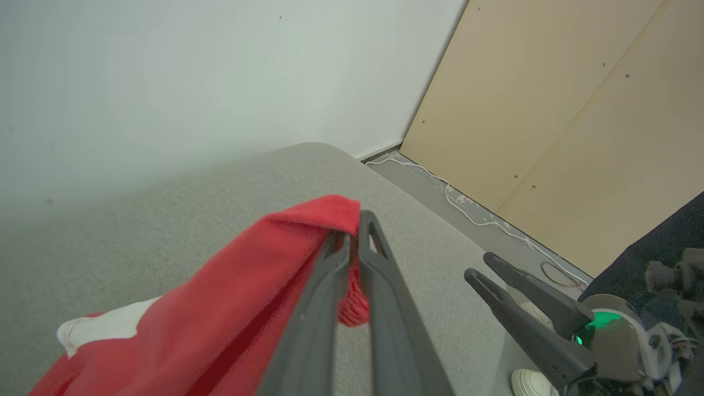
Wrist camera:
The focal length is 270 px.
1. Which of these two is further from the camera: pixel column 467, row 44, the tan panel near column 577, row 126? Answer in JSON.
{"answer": "pixel column 467, row 44"}
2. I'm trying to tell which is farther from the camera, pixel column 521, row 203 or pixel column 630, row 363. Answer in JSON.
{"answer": "pixel column 521, row 203"}
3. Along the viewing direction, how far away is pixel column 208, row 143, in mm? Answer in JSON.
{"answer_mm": 531}
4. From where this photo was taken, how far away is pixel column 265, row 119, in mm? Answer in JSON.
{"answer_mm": 605}
